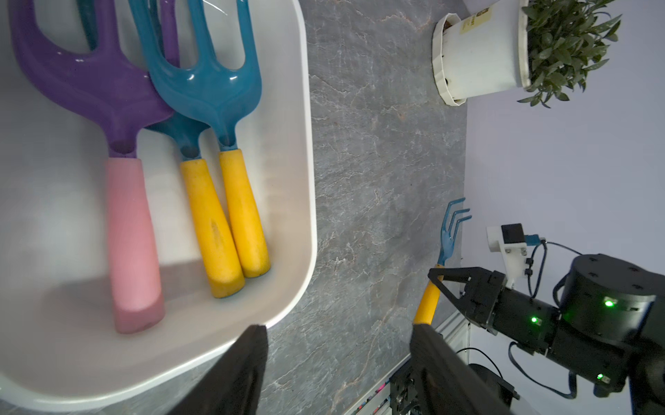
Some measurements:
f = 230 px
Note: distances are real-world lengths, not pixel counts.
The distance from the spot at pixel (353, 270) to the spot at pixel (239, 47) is ten inches.
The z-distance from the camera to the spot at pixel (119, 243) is five inches.
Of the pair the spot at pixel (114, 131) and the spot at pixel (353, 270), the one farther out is the spot at pixel (353, 270).
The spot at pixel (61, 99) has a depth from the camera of five inches.
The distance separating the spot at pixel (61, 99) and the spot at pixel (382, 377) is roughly eighteen inches.
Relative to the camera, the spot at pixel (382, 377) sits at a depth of fifteen inches.
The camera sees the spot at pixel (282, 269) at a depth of eight inches.
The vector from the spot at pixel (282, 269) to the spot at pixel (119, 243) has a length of four inches.
